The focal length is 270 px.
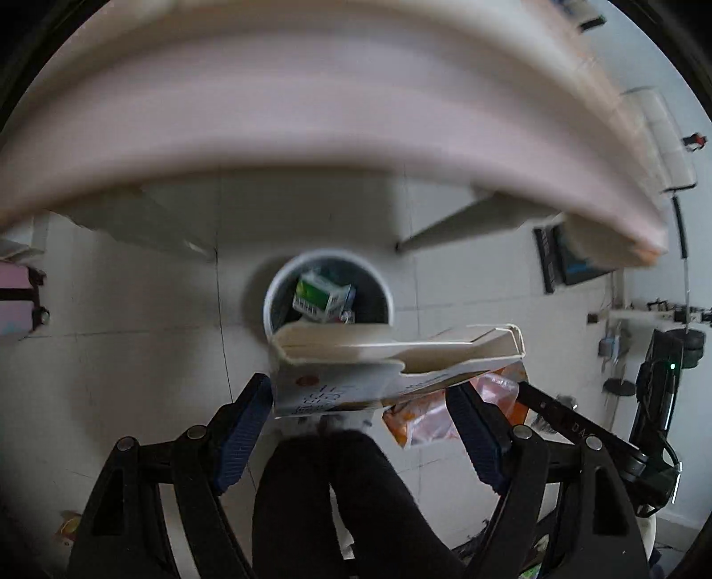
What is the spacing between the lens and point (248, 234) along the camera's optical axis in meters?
0.725

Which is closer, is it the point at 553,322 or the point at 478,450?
the point at 478,450

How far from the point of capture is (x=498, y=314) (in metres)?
0.949

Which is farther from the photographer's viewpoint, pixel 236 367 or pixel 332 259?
pixel 236 367

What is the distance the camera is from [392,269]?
32.94 inches

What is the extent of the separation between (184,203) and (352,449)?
2.811 feet

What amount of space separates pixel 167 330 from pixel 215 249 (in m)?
0.276

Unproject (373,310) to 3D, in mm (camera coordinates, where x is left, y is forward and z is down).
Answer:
(-36, 598, 20)

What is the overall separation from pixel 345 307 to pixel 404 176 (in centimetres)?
54.5

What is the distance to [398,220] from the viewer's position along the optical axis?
2.790 feet

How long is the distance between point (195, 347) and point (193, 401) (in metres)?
0.165

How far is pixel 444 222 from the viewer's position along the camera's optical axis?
0.569 meters

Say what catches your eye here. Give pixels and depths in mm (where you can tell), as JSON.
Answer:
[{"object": "flattened white carton", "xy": [392, 365]}, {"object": "waste bin", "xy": [376, 303], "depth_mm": 583}]

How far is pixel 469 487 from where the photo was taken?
909 mm

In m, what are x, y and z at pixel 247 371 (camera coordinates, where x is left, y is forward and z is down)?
(0.310, 0.705, 0.198)

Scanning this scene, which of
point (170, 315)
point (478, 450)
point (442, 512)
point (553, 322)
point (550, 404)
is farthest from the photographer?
point (553, 322)

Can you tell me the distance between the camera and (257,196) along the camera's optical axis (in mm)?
736

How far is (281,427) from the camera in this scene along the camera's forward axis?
687mm
